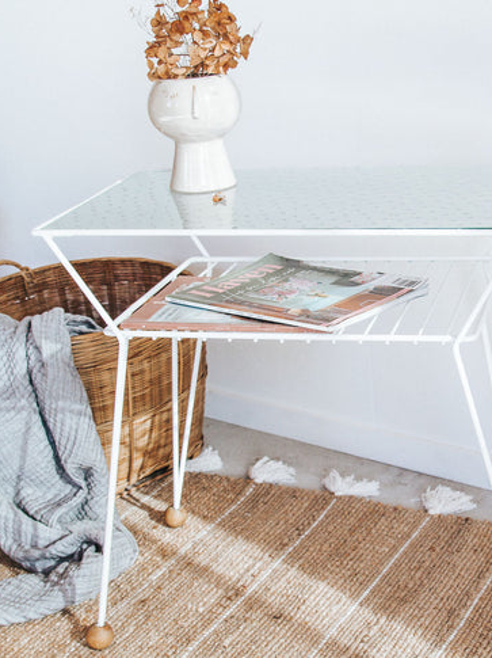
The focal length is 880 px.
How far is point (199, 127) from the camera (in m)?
1.420
